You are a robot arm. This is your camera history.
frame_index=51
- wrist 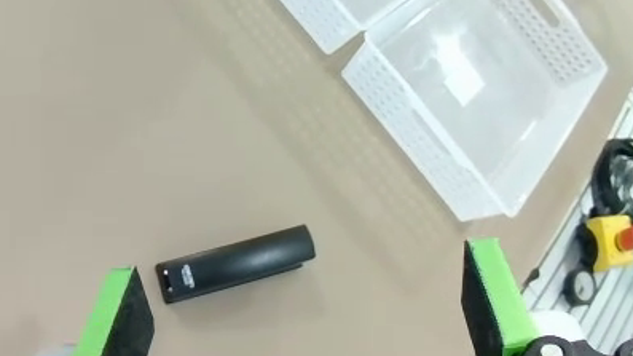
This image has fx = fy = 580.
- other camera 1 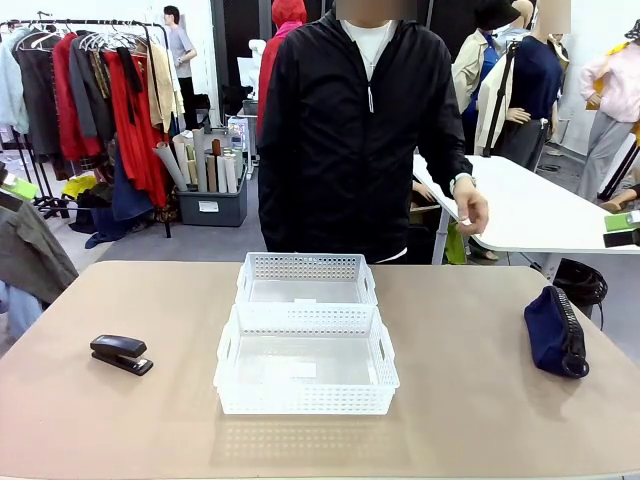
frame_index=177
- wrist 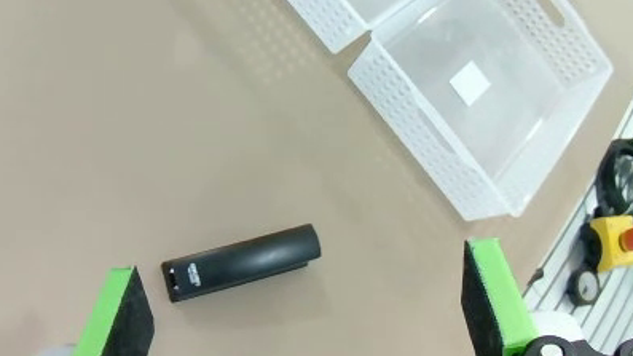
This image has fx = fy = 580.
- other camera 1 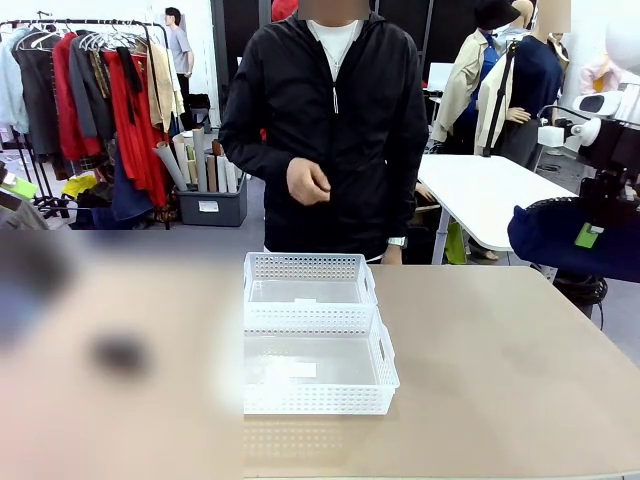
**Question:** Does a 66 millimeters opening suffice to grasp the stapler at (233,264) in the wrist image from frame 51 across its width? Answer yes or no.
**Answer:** yes

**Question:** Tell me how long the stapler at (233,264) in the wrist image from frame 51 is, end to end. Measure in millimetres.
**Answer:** Maybe 121 millimeters.

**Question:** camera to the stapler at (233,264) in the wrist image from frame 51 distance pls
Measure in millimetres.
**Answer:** Close to 415 millimeters.

